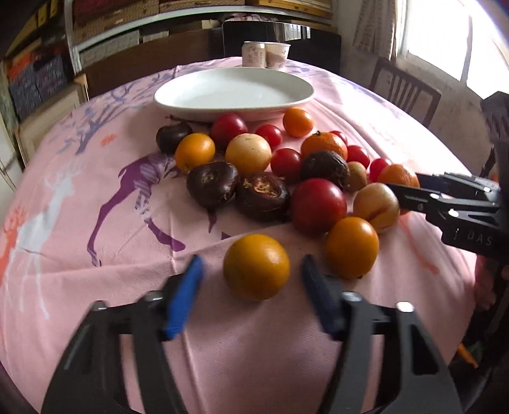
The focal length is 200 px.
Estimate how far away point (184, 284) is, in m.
0.09
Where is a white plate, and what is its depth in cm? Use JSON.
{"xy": [258, 94], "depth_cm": 30.0}
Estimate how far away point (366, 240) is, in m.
0.10
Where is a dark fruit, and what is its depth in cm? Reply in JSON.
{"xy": [211, 183], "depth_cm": 14.3}
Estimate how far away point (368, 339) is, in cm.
4.7
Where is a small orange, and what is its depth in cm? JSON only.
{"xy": [197, 148], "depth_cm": 16.2}
